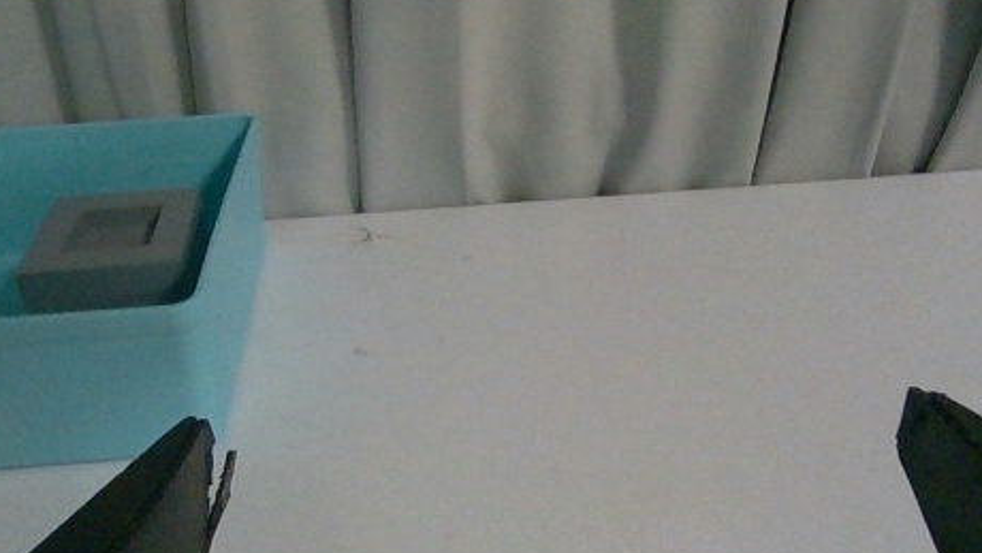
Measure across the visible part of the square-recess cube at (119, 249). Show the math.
Real size ≈ 9.3 cm
Endpoints: (26, 257), (194, 244)
Size in pixels = √((194 − 26)² + (257 − 244)²) = 169 px
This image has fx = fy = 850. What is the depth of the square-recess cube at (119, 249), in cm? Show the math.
Distance = focal length × real size / size in pixels = 850 × 9.3 / 169 = 46.8 cm
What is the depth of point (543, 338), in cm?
54.8
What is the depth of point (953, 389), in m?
0.50
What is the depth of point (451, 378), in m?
0.52
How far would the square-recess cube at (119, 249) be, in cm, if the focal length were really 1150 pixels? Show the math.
Distance = focal length × real size / size in pixels = 1150 × 9.3 / 169 = 63.3 cm
